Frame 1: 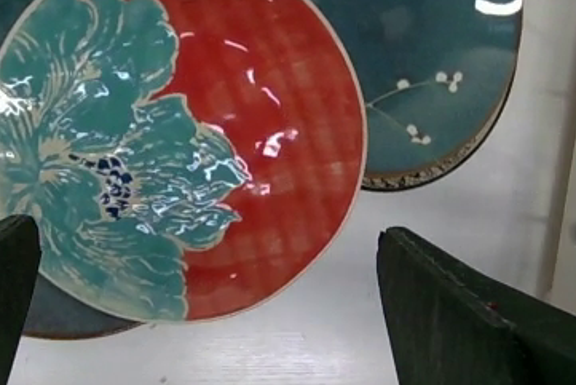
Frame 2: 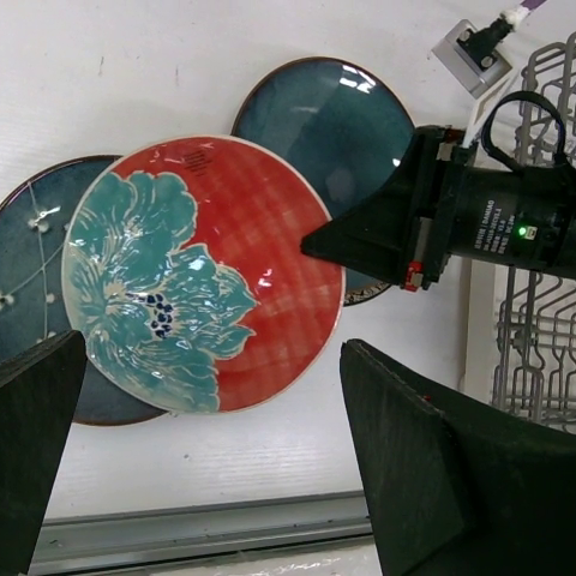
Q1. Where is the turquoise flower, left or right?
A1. left

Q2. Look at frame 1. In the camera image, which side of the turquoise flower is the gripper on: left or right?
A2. right

